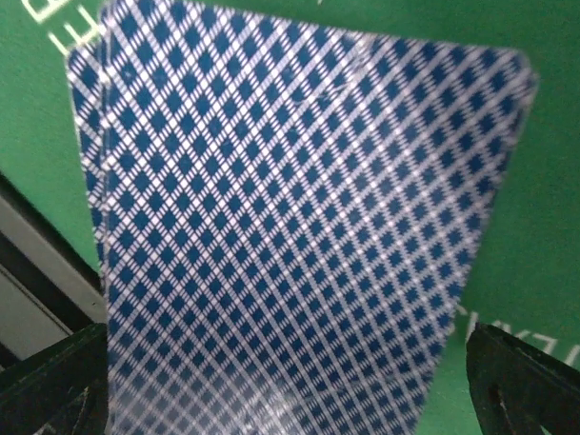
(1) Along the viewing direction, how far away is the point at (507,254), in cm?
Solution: 9.2cm
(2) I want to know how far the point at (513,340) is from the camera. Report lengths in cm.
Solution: 8.1cm
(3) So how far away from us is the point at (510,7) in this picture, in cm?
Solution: 7.6cm
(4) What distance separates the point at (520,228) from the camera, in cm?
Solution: 9.0cm
